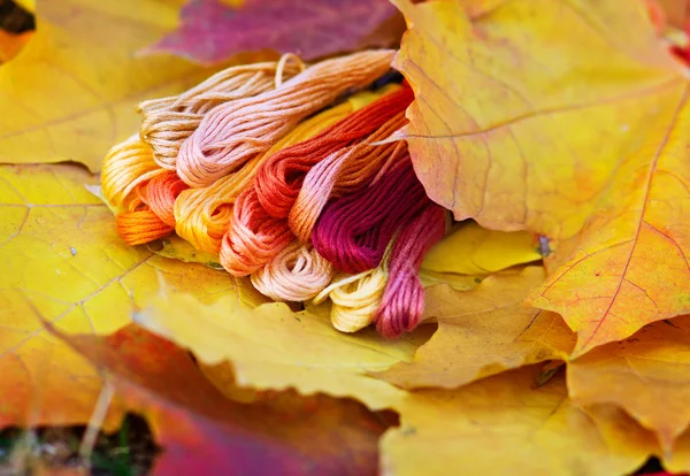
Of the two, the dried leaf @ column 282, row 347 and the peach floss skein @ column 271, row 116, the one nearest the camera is the dried leaf.
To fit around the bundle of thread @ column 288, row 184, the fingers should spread ten centimetres.
